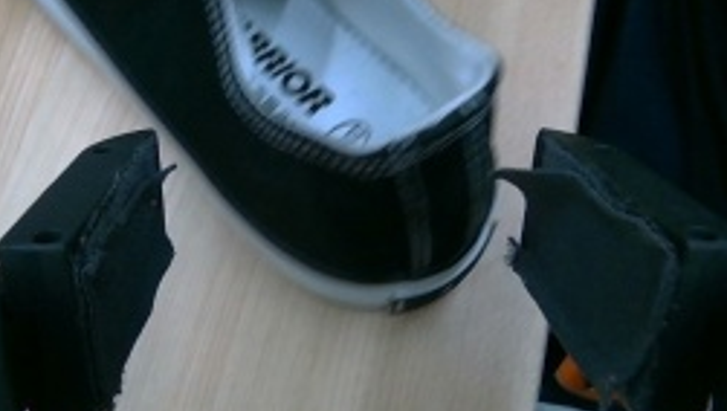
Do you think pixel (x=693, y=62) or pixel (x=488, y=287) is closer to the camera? pixel (x=488, y=287)
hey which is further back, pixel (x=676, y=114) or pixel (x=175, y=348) pixel (x=676, y=114)
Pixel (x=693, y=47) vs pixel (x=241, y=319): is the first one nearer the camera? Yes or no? no
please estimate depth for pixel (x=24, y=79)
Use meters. about 0.225 m
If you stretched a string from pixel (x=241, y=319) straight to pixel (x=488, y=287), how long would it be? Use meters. about 0.077 m
